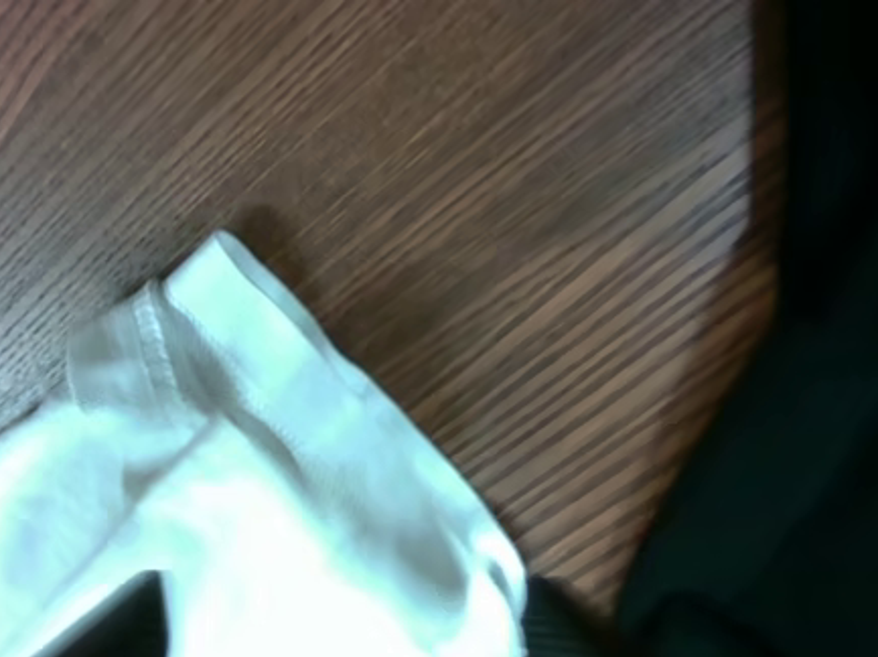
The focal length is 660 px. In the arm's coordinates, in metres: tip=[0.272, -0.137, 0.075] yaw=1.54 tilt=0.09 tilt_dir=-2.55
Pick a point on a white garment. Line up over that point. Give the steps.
White garment: at (226, 465)
Going straight down, the gripper lands at: (378, 386)
Gap right in the image ≈ -0.036 m
Gap up in the image ≈ -0.012 m
Image right, in the arm's axes = (cos(yaw), sin(yaw)) = (cos(1.54), sin(1.54)) = (0.031, 1.000)
Image up, in the arm's axes = (-sin(yaw), cos(yaw)) = (-1.000, 0.031)
Move = gap right * image right + gap up * image up = -0.036 * (0.031, 1.000) + (-0.012) * (-1.000, 0.031) = (0.011, -0.036) m
Goal = tip + move = (0.272, -0.137) + (0.011, -0.036) = (0.283, -0.173) m
Distance to move = sqrt(0.011^2 + (-0.036)^2) = 0.038 m
Already lined up (within 0.02 m)? 0.038 >= 0.02, so no
